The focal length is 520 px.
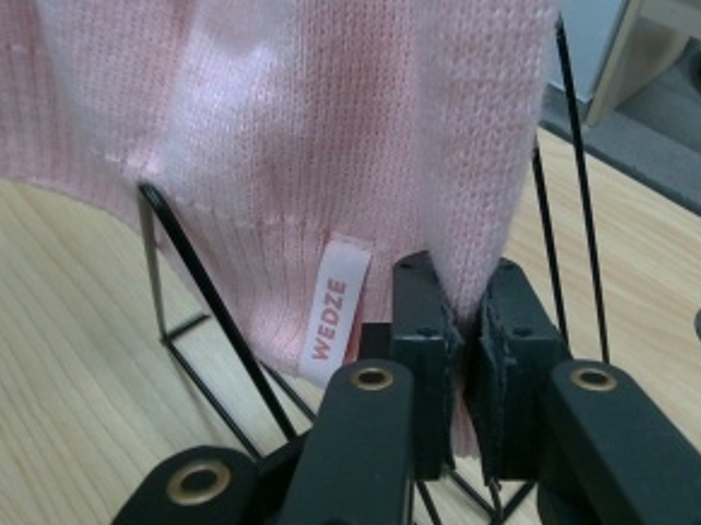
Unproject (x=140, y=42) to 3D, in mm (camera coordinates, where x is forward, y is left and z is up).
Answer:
(135, 51, 54)

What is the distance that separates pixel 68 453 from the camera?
0.263 m

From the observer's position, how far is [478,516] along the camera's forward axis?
23.5 centimetres

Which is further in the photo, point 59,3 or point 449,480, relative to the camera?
point 449,480

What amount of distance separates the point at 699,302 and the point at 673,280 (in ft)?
0.068

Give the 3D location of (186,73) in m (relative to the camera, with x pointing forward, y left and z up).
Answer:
(0.140, 0.042, 0.049)

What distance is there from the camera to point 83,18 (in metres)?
0.122

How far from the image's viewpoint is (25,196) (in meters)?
0.380

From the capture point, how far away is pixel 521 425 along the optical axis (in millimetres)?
75

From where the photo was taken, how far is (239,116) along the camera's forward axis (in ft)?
0.399

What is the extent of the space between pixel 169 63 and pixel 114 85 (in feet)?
0.050

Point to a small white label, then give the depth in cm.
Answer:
[331,309], 13.4 cm

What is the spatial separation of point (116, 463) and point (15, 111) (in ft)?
0.569

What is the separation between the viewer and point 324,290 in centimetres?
13.3

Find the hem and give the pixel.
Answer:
(466, 275)

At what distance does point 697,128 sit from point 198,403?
158.9cm

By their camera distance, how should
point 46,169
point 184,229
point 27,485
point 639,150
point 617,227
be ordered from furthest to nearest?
point 639,150
point 617,227
point 27,485
point 46,169
point 184,229

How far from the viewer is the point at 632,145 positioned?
133.5 centimetres
